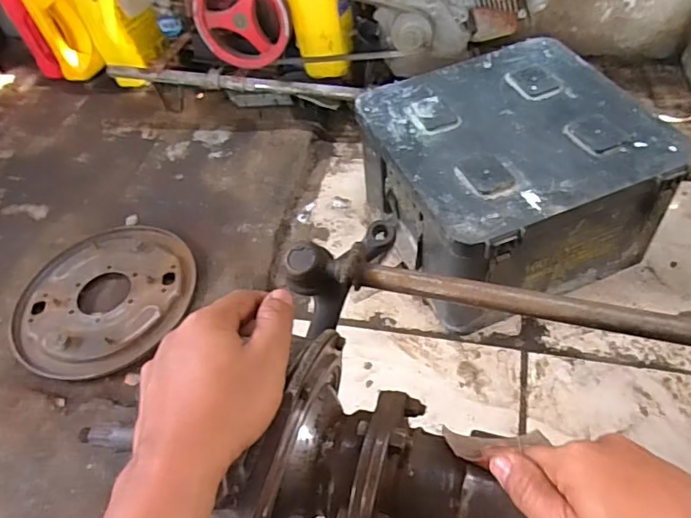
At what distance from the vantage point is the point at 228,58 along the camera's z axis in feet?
3.345

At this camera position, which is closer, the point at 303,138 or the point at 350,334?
the point at 350,334

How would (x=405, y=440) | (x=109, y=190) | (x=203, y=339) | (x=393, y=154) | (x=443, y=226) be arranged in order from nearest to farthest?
(x=203, y=339)
(x=405, y=440)
(x=443, y=226)
(x=393, y=154)
(x=109, y=190)

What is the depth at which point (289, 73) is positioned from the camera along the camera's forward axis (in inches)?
46.15

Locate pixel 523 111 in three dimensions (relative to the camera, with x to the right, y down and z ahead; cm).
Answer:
(26.5, -21.9, 77.4)

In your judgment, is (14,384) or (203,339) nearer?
(203,339)

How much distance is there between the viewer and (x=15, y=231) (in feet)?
3.236

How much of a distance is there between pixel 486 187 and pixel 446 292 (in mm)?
283

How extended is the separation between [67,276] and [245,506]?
0.715 m

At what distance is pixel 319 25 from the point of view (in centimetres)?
96.1

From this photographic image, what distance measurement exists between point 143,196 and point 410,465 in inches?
32.97

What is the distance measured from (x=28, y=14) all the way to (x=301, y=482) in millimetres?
1165

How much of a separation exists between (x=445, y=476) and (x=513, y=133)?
542 mm

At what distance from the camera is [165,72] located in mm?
1053

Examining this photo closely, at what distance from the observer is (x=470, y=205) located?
2.200ft

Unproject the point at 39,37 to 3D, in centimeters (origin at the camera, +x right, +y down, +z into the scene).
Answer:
(-66.0, -47.9, 114.3)

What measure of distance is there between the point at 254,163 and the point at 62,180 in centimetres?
39.2

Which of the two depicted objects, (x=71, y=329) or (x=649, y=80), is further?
(x=649, y=80)

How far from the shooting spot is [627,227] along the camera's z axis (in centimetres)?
74.0

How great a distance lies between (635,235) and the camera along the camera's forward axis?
0.771 meters

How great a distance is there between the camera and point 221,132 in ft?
3.690

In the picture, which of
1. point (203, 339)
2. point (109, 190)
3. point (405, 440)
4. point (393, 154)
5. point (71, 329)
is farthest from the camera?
point (109, 190)

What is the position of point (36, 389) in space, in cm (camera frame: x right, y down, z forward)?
(-45.6, 19.2, 77.9)
